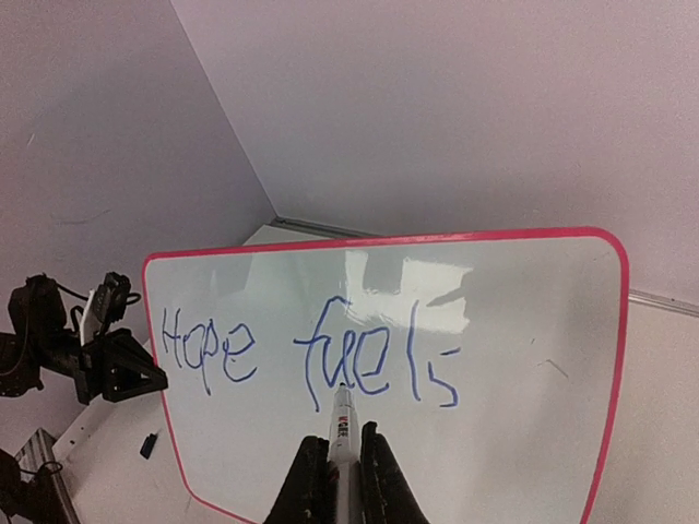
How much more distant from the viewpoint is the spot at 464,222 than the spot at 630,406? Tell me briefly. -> With the spot at 630,406 set to zero depth, the spot at 464,222 sits at 10.0 inches.
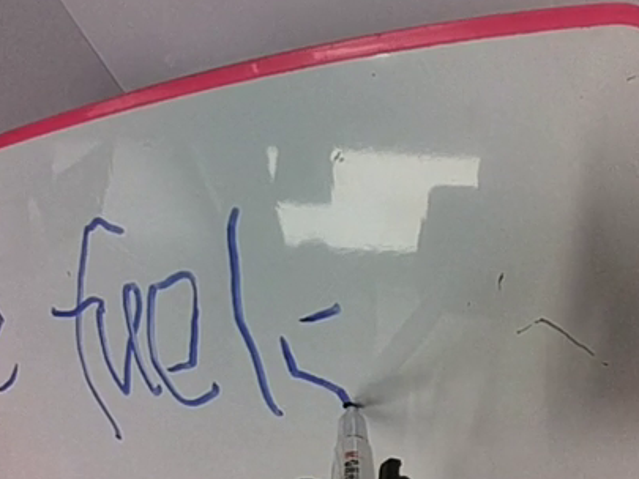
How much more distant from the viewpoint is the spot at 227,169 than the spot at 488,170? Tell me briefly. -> With the spot at 488,170 set to zero depth, the spot at 227,169 sits at 1.0 inches.
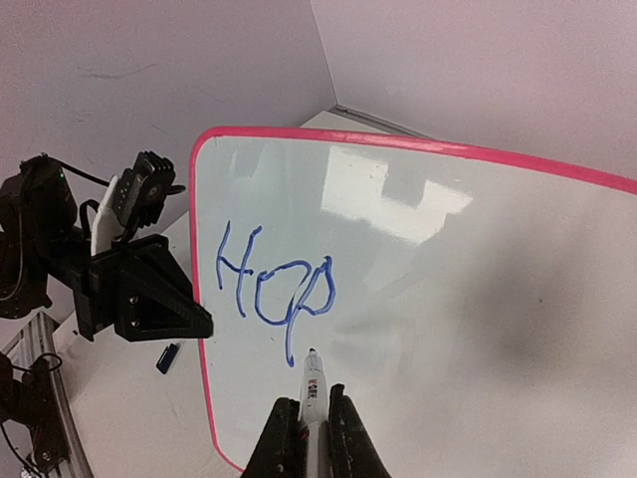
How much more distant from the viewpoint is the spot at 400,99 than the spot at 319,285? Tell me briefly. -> With the spot at 319,285 set to zero depth, the spot at 400,99 sits at 15.2 inches.
